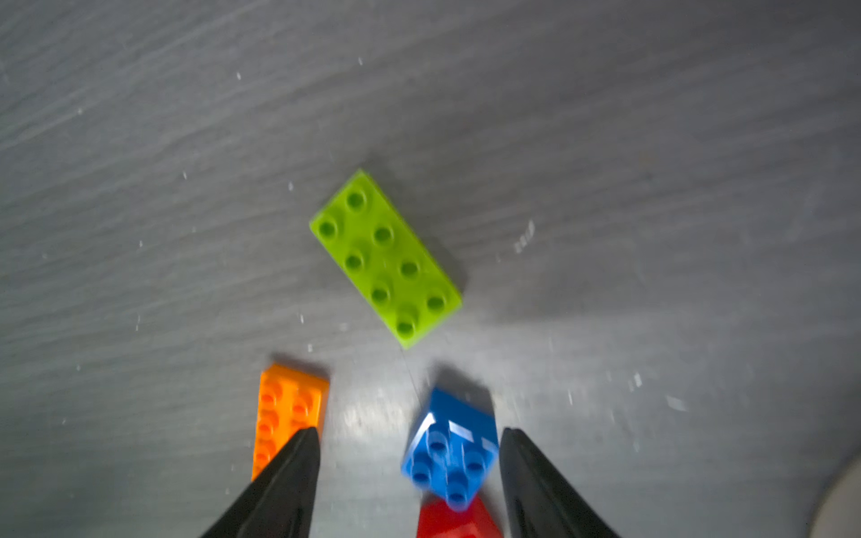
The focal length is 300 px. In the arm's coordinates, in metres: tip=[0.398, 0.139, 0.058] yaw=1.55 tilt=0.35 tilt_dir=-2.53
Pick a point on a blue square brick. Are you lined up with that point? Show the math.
Blue square brick: pixel (449, 454)
Going straight down, the gripper lands at: (441, 371)
Offset right in the image ≈ 0.006 m
Offset up in the image ≈ -0.023 m
Image right, in the arm's axes = (cos(yaw), sin(yaw)) = (cos(1.55), sin(1.55)) = (0.021, 1.000)
Image up, in the arm's axes = (-sin(yaw), cos(yaw)) = (-1.000, 0.021)
Move = offset right * image right + offset up * image up = 0.006 * (0.021, 1.000) + (-0.023) * (-1.000, 0.021) = (0.023, 0.006) m
Goal = tip + move = (0.398, 0.139) + (0.023, 0.006) = (0.421, 0.145) m
Length of the move = sqrt(0.023^2 + 0.006^2) = 0.024 m
Lined up (within 0.02 m)? 0.024 >= 0.02, so no
